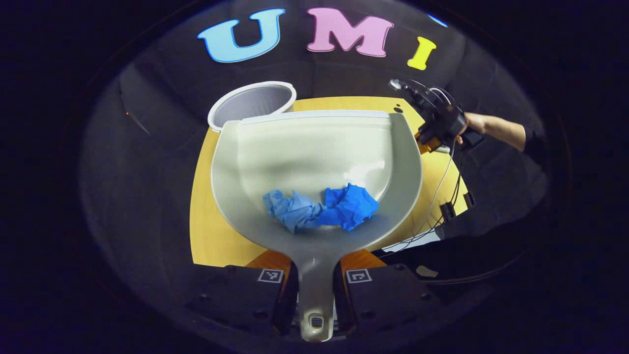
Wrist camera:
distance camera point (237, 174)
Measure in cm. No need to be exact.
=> Roughly 14 centimeters
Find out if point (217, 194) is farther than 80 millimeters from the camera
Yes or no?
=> Yes
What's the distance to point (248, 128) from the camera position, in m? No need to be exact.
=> Roughly 0.14 meters
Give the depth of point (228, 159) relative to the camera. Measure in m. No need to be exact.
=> Roughly 0.14 meters
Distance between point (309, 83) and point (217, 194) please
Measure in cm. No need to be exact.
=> Roughly 45 centimeters
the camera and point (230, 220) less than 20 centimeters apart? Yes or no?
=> Yes
